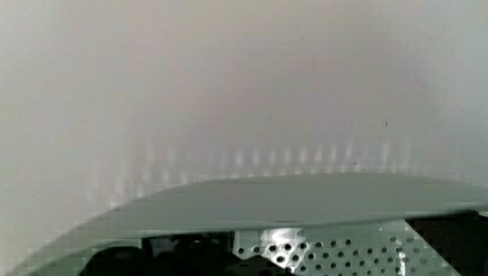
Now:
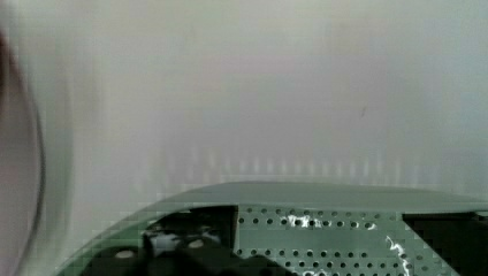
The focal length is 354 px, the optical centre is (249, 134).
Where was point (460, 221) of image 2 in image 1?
on the gripper
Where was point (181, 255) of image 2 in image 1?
on the gripper
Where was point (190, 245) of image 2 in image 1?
on the gripper
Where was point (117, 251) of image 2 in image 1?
on the gripper
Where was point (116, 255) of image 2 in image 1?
on the gripper
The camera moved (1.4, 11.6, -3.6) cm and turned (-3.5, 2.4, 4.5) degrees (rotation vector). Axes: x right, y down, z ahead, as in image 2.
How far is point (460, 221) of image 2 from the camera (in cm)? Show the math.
Same point in image 1: it moves with the camera, so can't triangulate
Estimated depth ≈ 12.7 cm
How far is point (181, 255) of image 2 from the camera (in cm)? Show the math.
Same point in image 1: it moves with the camera, so can't triangulate
Estimated depth ≈ 10.1 cm
